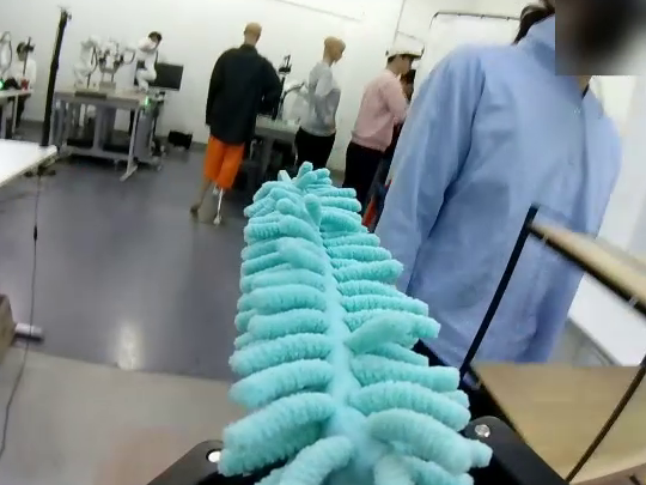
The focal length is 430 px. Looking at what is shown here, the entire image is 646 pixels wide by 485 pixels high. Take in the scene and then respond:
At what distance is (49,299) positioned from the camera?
2.000 meters

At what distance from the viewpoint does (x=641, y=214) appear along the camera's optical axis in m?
1.665

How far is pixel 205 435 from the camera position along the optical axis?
151.3cm

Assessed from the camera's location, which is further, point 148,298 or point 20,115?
point 20,115

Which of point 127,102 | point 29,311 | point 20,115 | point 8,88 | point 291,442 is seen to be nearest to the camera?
point 291,442

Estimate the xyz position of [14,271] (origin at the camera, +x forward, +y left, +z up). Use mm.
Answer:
(2108, 1821, -155)

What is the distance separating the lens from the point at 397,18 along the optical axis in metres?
5.808

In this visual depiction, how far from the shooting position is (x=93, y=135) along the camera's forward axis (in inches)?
175.20

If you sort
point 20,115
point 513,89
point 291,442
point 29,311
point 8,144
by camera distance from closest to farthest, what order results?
point 291,442 < point 513,89 < point 8,144 < point 29,311 < point 20,115

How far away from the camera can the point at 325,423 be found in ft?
0.288

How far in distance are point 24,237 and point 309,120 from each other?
226.2 centimetres

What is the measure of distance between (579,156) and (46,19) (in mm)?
6503

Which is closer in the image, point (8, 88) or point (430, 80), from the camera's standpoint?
point (430, 80)

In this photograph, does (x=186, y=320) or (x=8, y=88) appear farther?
(x=8, y=88)

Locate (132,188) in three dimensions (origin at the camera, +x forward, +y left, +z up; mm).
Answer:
(3941, 1860, 539)

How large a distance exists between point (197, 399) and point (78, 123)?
14.115 ft

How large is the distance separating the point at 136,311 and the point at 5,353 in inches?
30.74

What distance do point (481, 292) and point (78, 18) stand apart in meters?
6.268

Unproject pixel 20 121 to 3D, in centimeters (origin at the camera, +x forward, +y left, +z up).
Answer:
(497.3, 429.2, 178.3)

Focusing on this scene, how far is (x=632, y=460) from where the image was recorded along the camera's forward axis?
341mm

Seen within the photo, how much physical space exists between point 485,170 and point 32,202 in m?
3.583

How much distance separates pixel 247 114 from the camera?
328.9 cm

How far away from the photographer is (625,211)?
175.1 cm
